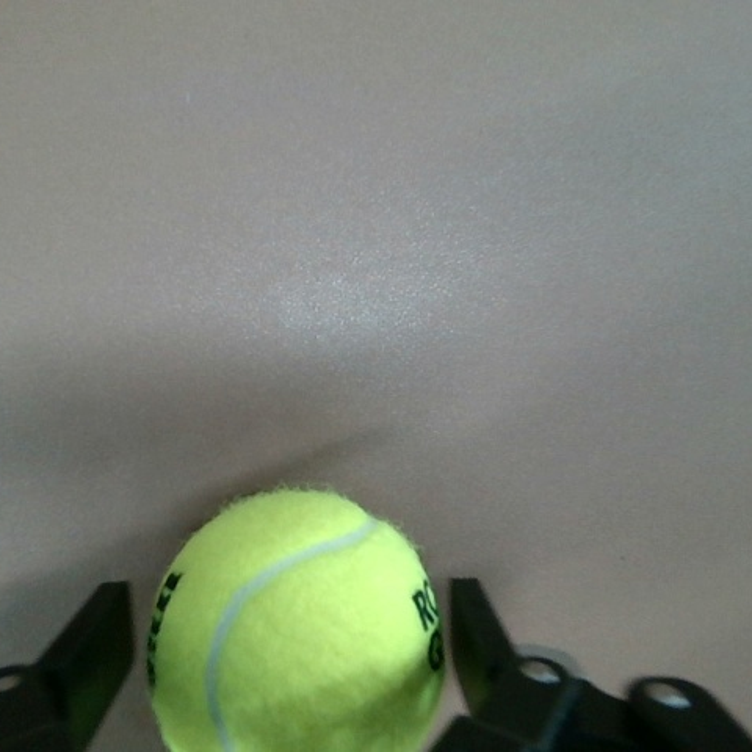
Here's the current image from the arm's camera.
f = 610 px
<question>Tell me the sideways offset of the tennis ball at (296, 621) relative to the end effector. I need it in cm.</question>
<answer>right by 0.4 centimetres</answer>
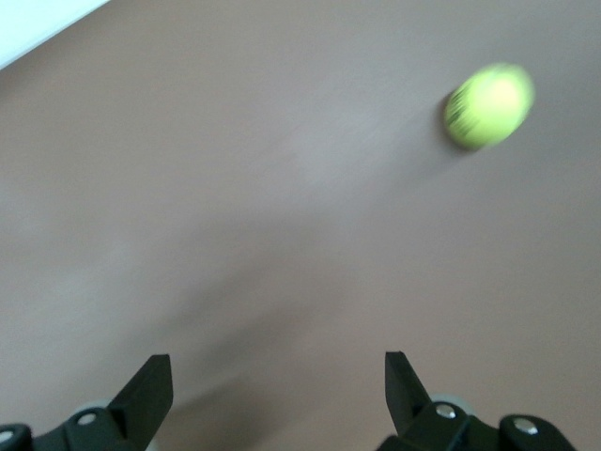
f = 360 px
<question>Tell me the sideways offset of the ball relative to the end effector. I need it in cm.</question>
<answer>right by 18.5 centimetres</answer>
